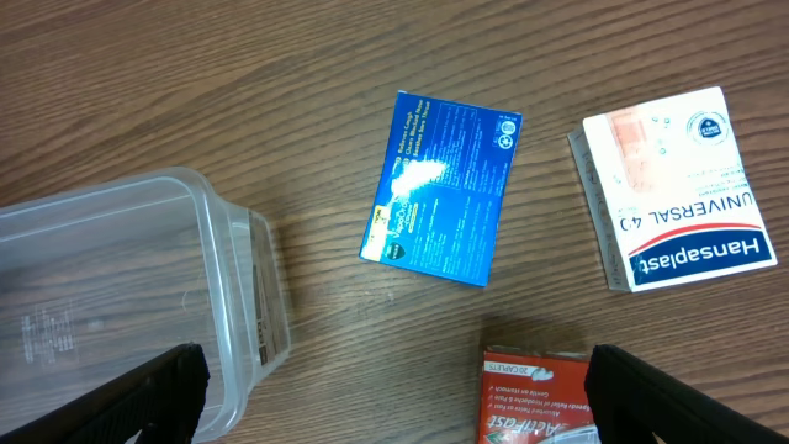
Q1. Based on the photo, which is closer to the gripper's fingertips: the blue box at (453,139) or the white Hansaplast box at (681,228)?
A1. the blue box

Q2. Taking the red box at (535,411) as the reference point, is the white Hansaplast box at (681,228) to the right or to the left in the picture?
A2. right

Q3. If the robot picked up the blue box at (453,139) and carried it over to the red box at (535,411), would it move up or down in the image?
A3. down

